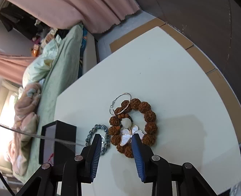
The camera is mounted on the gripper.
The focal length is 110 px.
Q1. depth of the table at [176, 85]
A1. 16.0 cm, roughly.

Q2. Estimate the camera's range to the black box at [58, 140].
A2. It's 19.9 cm away.

Q3. From the camera, how far is the surface at [184, 65]?
A3. 16.3 cm, roughly.

Q4. What's the camera depth reading for the surface at [199, 61]?
A4. The camera is 56.4 cm from the surface at [199, 61].

Q5. Which lies at the greater depth: the surface at [60, 33] or the surface at [169, 44]?
A5. The surface at [60, 33].

Q6. In terms of depth, which comes first from the camera: the surface at [131, 157] or the surface at [64, 33]?
A6. The surface at [131, 157] is the nearer one.

Q7. What's the distance to the surface at [190, 143] from the camera position?
A7. I'd say 11.5 cm.

